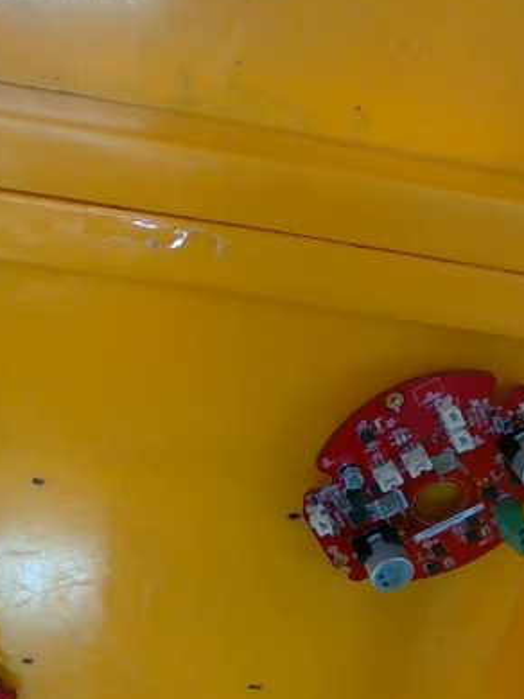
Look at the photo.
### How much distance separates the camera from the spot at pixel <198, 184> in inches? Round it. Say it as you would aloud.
Six inches

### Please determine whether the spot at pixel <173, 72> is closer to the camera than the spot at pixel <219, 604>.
Yes

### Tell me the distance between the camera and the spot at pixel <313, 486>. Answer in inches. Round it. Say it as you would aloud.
Ten inches

